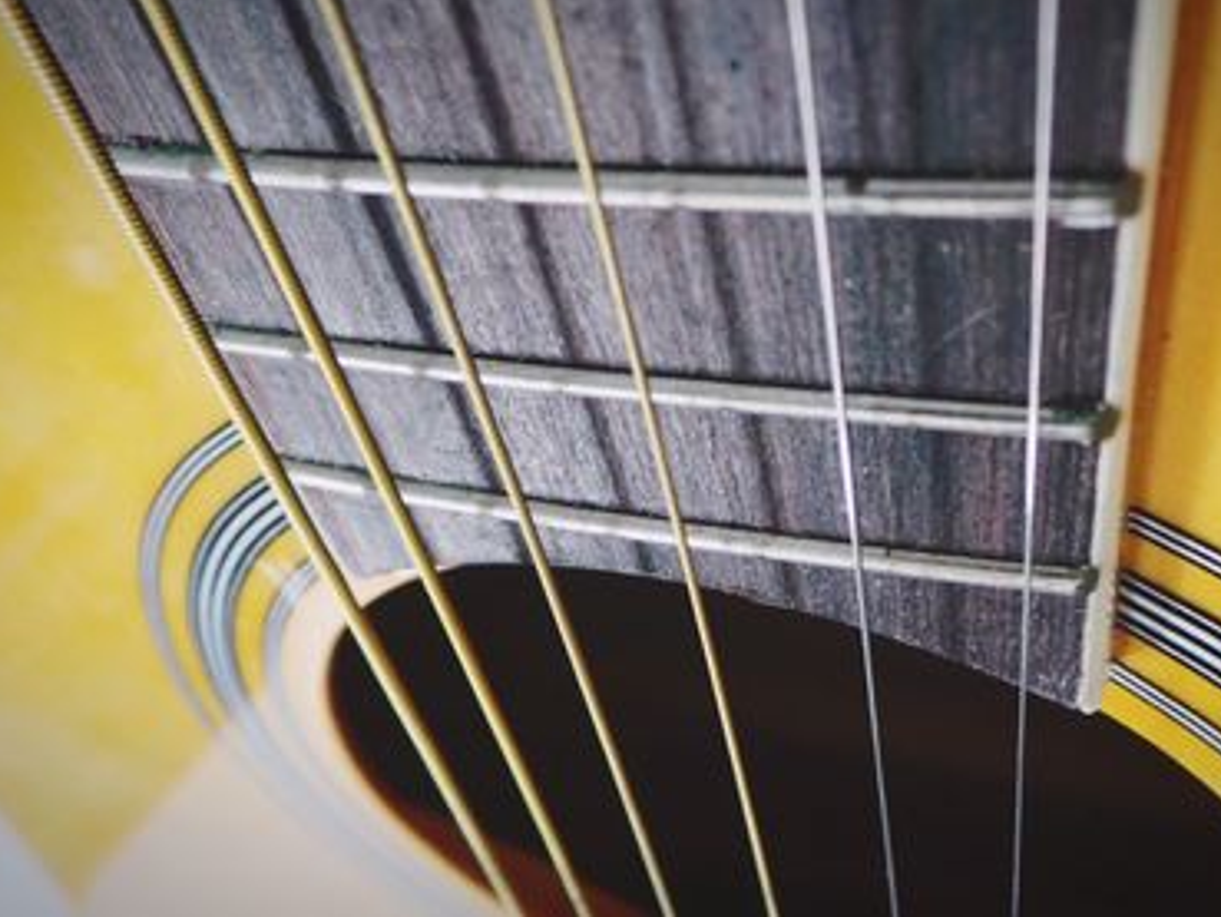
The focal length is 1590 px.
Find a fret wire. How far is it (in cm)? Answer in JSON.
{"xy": [646, 187], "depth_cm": 8.6}
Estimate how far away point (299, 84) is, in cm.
9.0
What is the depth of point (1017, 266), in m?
0.084
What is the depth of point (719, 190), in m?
0.085
